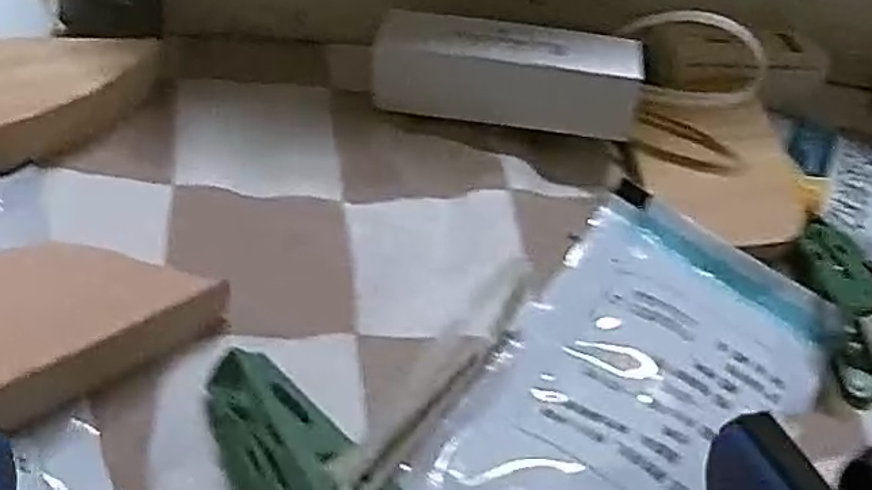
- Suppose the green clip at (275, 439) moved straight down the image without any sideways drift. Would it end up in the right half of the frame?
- No
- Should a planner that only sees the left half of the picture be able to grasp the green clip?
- Yes
